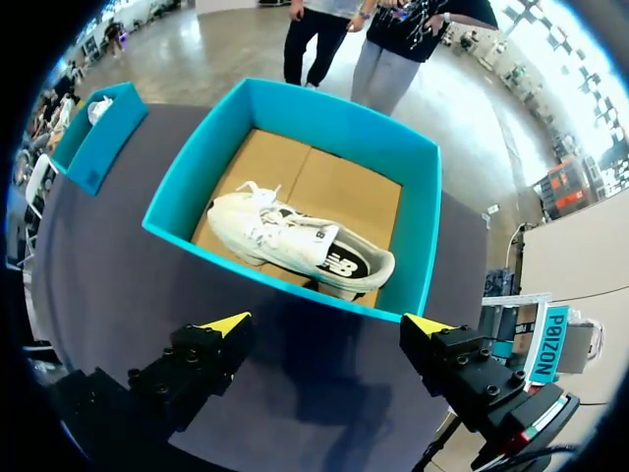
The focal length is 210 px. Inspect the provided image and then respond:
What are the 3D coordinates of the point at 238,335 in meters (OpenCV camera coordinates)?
(-0.044, 0.046, 0.086)

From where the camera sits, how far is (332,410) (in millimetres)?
297

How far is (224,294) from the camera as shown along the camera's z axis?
31.3 cm

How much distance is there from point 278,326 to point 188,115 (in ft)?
1.820

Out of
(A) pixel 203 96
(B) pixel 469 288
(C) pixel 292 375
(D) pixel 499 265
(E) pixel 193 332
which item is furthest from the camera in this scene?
(D) pixel 499 265

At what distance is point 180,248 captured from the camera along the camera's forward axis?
1.022ft

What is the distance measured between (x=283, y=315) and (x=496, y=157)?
305.0 centimetres

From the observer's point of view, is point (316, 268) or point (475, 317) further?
point (475, 317)

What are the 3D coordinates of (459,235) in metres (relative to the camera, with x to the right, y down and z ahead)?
(0.325, -0.016, 0.441)

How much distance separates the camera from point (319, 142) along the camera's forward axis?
1.252 feet

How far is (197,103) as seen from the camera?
4.036ft

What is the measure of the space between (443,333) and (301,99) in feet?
1.227

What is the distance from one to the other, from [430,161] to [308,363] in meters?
0.411

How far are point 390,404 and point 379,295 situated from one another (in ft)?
0.814

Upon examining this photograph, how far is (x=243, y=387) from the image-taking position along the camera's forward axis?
0.278 m

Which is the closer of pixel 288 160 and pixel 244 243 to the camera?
pixel 244 243

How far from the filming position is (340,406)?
0.989ft

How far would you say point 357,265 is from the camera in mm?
319

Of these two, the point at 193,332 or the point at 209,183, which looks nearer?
the point at 193,332

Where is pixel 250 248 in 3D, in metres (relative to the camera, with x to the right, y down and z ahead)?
(-0.107, 0.009, 0.269)

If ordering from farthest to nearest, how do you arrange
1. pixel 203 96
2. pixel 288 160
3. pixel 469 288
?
pixel 203 96 > pixel 469 288 > pixel 288 160

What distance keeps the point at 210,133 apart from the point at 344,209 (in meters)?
0.275

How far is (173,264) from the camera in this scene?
11.90 inches
